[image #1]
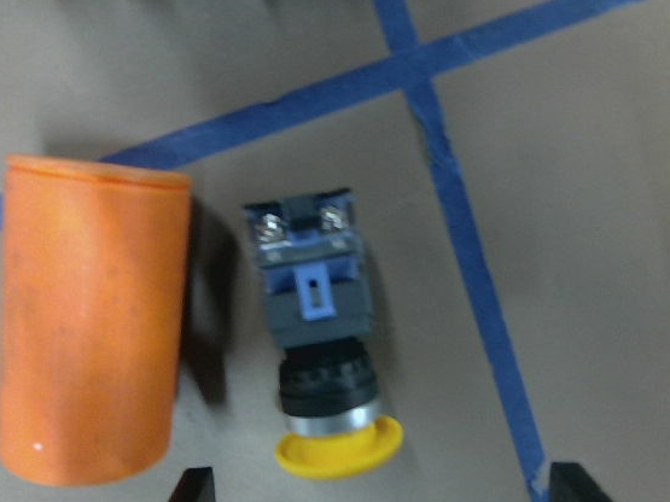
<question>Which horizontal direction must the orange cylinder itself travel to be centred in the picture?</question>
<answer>Right.</answer>
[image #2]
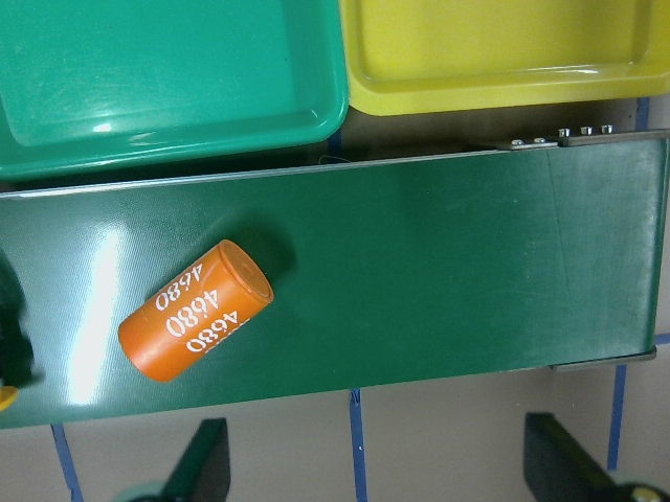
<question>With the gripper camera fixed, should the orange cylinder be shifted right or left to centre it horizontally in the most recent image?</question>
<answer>Right.</answer>
